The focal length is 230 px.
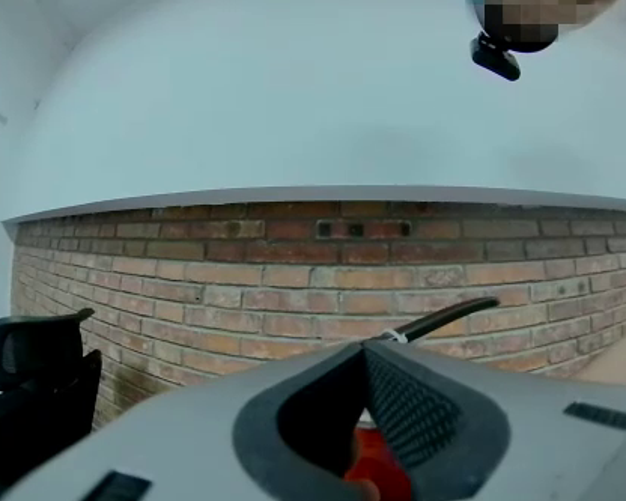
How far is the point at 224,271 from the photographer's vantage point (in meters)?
0.60

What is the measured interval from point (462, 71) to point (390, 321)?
63.4 centimetres

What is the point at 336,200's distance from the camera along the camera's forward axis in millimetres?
555

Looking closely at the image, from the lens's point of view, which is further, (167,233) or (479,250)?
(167,233)

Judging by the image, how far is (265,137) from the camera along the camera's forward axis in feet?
1.48

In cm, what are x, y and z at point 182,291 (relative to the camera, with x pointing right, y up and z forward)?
(-36.5, -11.6, 61.8)

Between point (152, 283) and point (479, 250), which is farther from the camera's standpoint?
point (152, 283)

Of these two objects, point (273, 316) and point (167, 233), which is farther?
point (167, 233)

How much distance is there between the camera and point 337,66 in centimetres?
43.6

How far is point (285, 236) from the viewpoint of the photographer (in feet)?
1.88

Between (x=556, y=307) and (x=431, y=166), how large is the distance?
20.68 inches

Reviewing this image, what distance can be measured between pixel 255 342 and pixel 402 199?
1.588ft

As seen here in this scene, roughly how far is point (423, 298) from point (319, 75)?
0.58 m

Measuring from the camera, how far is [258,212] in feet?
1.96

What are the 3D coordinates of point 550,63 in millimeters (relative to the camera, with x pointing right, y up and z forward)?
(680, 562, 311)

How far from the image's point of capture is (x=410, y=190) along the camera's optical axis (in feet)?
1.32

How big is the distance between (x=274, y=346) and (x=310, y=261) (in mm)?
224

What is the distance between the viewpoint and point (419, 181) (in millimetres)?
375

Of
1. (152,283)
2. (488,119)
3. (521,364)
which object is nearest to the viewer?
(488,119)

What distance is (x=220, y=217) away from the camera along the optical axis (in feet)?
2.04

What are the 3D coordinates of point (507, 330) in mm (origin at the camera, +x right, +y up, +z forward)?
(462, -211, 418)

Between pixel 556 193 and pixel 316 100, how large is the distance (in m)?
0.57

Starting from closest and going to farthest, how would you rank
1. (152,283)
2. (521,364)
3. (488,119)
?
(488,119) < (521,364) < (152,283)
